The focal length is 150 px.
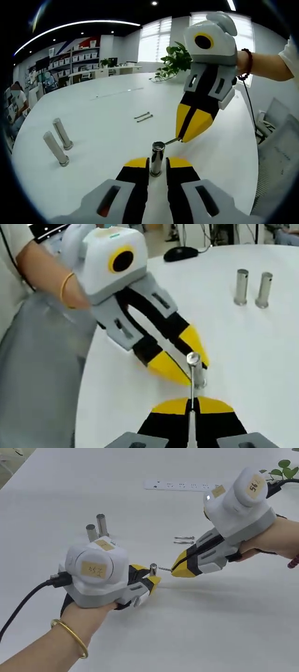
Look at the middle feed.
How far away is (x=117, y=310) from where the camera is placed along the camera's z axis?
154 mm

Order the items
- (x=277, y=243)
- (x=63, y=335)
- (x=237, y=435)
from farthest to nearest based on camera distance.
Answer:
1. (x=277, y=243)
2. (x=63, y=335)
3. (x=237, y=435)

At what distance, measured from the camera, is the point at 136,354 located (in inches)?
5.89

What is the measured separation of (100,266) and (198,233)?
6.402 feet

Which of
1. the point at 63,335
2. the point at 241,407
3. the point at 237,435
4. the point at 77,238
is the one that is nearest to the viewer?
the point at 237,435

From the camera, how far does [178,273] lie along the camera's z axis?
14.21 inches

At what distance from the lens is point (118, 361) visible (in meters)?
0.241

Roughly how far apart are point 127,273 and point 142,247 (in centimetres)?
3.0

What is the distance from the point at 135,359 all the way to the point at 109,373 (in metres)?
0.050

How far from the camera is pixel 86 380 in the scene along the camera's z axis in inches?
9.38

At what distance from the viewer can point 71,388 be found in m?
0.260

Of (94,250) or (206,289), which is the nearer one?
(94,250)

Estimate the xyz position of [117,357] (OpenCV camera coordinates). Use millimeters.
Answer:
(-53, 36, 246)

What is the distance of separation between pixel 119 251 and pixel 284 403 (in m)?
0.233

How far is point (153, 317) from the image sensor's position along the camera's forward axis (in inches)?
6.64

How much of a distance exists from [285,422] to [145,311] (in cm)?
21.1

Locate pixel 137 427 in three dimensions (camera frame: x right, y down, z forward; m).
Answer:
(-0.021, 0.112, 0.164)

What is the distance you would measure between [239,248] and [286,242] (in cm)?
155.9

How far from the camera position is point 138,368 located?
0.220 meters

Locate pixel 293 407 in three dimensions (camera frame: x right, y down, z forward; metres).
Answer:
(0.158, 0.089, 0.101)

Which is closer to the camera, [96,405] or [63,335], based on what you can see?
[96,405]

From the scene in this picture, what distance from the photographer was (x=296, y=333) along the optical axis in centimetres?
15.1
